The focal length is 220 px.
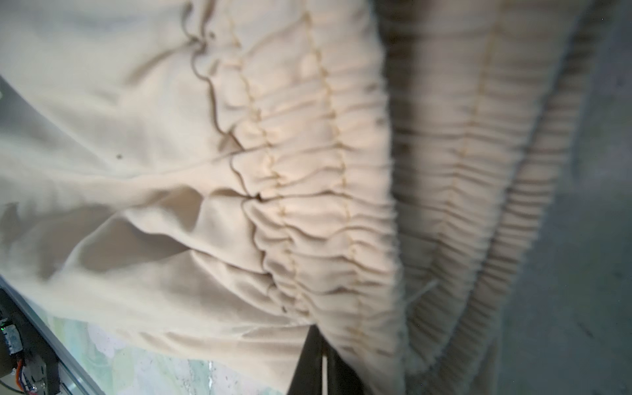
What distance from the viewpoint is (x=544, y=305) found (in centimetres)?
6.8

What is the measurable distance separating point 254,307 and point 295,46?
0.08 m

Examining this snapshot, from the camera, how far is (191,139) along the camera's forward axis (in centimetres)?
6.5

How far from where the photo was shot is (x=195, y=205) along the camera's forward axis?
0.08 meters

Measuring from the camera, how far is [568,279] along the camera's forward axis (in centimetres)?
6.5

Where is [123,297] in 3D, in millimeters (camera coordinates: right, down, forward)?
(-78, 34, 88)

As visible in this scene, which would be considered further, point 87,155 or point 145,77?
point 87,155

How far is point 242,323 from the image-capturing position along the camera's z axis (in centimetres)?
8.5

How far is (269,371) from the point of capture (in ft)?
0.35

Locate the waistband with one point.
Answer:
[325,205]

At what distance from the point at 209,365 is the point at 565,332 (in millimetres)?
173

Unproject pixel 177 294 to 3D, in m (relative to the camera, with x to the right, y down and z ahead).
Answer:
(-0.054, 0.032, 0.085)

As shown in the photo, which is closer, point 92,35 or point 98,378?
point 92,35

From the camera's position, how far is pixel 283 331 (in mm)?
96

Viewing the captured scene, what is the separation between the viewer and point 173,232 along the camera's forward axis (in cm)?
8.1

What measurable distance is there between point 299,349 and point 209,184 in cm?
7.4

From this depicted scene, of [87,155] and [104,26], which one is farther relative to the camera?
[87,155]

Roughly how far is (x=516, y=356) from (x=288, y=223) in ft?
0.28
